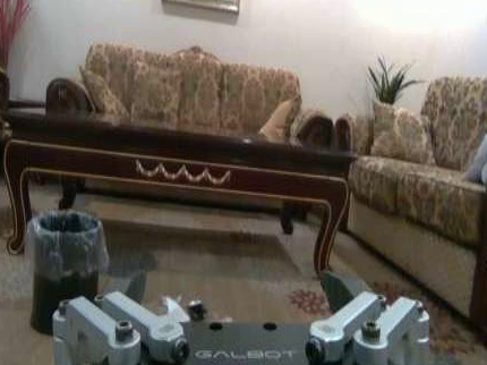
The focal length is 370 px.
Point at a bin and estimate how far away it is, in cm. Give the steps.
Position in the image: (66, 262)
Endpoints: (33, 272), (104, 270)
Apparent size = √((104 − 33)² + (272 − 270)²) = 71 px
True size ≈ 22.1 cm
Depth = focal length × true size ÷ apparent size = 370 × 22.1 ÷ 71 = 115.2 cm
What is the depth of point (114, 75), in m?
3.318
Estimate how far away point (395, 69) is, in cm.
384.6
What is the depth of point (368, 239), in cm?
231.0
